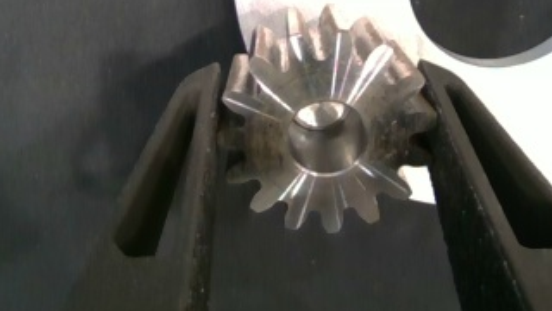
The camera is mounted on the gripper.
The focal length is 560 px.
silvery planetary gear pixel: (323, 137)
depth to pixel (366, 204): 11.3 centimetres
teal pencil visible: False
